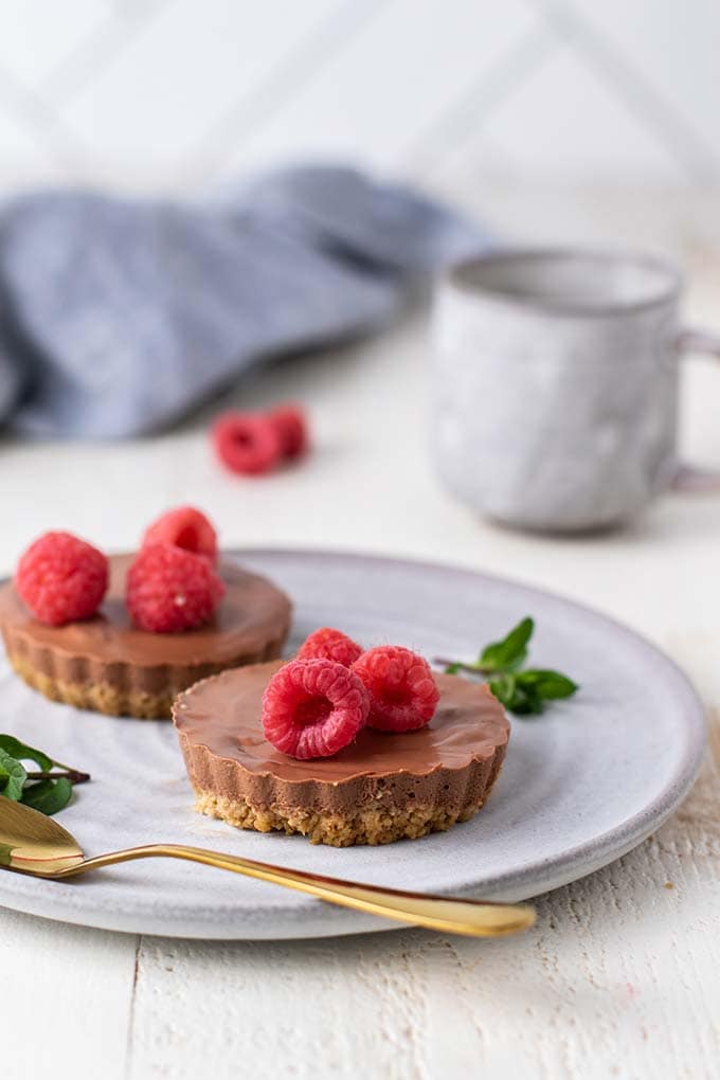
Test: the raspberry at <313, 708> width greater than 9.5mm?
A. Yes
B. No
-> A
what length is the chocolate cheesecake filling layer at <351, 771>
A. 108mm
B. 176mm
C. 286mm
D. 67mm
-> D
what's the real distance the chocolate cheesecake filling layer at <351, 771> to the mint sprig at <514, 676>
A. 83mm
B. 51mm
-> A
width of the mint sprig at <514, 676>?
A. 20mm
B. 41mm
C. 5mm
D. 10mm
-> A
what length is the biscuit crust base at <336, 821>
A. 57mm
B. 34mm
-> A
